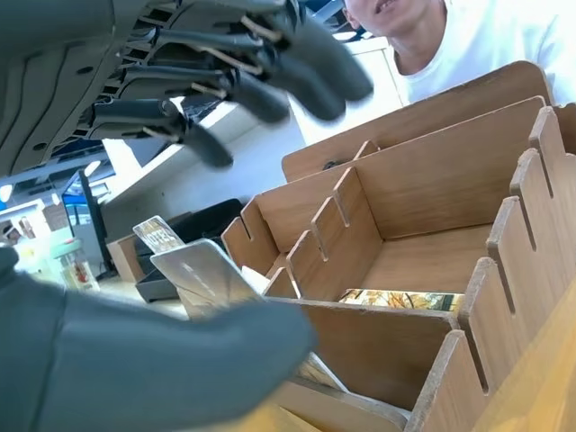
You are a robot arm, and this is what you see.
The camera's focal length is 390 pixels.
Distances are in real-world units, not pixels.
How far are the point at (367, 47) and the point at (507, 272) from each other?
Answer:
Looks like 43.5 cm.
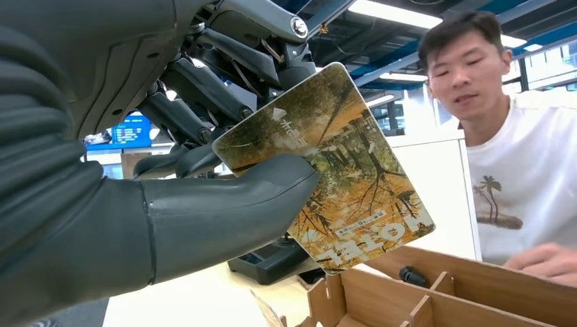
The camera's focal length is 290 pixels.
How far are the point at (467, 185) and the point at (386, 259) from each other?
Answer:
Looks like 30.3 cm.
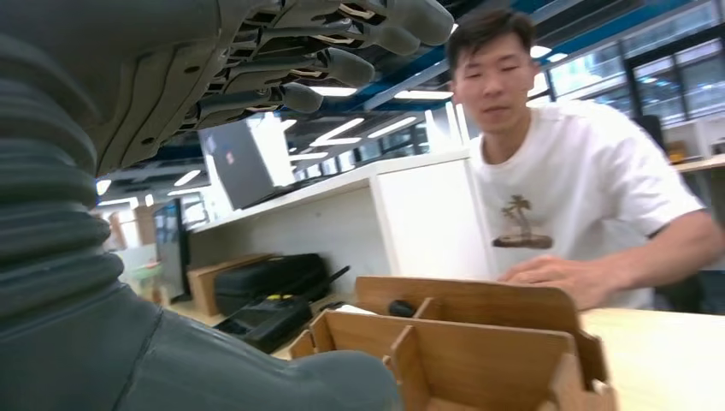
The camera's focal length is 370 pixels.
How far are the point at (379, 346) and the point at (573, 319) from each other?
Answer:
Looks like 12.1 cm.
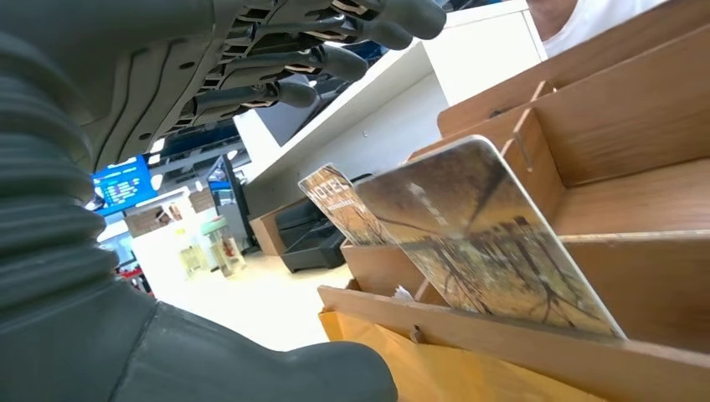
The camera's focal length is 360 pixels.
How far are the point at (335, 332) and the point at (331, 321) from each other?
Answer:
Looks like 0.7 cm.
